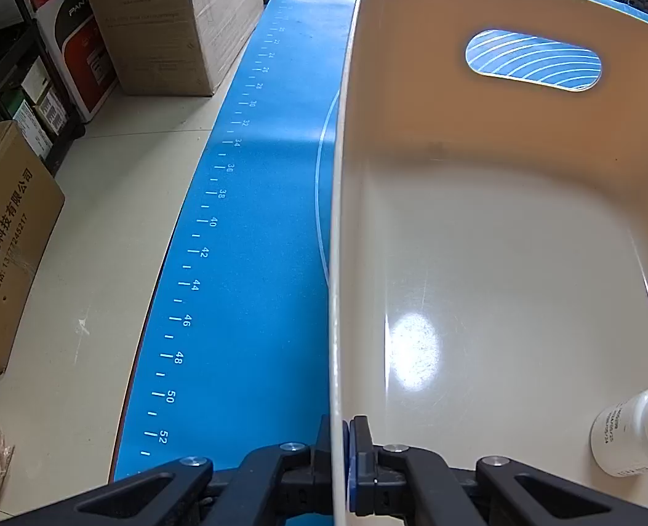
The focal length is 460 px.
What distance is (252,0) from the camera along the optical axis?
103.8 centimetres

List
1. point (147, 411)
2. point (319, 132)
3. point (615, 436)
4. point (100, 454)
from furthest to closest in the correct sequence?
1. point (100, 454)
2. point (319, 132)
3. point (147, 411)
4. point (615, 436)

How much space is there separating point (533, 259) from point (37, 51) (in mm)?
963

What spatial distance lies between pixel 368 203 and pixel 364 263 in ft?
0.12

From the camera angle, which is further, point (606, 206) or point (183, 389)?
point (606, 206)

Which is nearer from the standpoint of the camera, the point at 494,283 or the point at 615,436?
the point at 615,436

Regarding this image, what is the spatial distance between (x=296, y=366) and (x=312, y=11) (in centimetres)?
31.0

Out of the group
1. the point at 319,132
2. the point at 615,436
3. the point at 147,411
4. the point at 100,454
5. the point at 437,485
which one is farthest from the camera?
the point at 100,454

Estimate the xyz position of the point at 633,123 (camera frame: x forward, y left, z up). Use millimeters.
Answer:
(224, -184, 91)

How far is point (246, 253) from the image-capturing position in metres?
0.24

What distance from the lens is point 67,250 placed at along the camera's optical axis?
2.590 ft

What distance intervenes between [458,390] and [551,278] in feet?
0.28

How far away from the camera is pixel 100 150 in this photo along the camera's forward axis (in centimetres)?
91.8

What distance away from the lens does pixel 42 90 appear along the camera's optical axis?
0.78 meters

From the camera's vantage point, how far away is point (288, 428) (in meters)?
0.20

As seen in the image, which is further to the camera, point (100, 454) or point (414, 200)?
point (100, 454)

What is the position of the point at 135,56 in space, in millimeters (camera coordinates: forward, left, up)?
(897, 421, 470)

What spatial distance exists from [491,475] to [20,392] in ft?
2.71

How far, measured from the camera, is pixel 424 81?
0.753ft

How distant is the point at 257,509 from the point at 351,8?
15.89 inches

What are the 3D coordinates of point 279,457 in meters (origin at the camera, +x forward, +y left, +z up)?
(0.091, 0.010, -0.041)

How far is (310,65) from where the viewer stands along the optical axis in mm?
322

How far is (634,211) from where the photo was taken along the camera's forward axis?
0.801 feet
